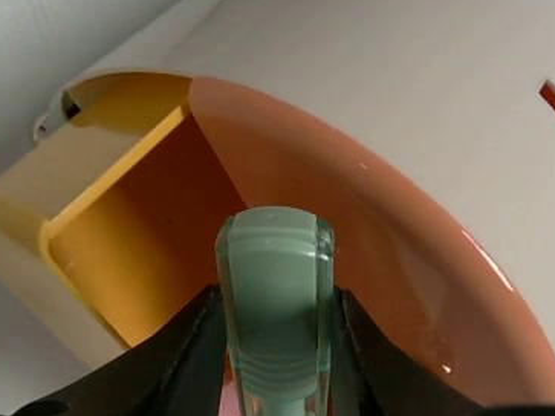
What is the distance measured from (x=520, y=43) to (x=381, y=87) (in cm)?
4.9

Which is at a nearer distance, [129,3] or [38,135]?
[38,135]

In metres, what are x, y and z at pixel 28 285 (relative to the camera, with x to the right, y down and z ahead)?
(-0.074, 0.023, 0.181)

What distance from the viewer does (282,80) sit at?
14.1cm

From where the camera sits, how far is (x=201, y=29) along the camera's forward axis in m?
0.172

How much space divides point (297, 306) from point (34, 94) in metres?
0.227

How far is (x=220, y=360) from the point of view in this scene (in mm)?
136

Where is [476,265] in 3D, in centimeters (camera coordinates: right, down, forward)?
(4.5, 1.3, 13.5)

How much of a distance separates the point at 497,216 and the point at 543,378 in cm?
4.6

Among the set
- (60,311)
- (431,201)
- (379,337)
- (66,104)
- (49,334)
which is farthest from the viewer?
(49,334)

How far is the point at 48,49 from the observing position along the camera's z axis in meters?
0.309

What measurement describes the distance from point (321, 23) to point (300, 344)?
0.080 m

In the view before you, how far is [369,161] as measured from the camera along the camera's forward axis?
13.3 cm

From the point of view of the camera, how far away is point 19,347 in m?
0.313

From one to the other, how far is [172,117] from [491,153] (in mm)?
82

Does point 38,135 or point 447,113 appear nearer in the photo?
point 447,113

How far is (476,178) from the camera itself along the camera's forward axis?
0.139 metres

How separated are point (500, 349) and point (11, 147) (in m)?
0.251

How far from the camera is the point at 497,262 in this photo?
136 millimetres

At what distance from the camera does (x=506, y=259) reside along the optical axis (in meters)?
0.138

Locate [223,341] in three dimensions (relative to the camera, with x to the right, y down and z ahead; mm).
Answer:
(-12, 31, 140)

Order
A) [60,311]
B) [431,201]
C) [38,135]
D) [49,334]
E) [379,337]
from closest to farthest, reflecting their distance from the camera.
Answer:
[379,337] → [431,201] → [60,311] → [38,135] → [49,334]
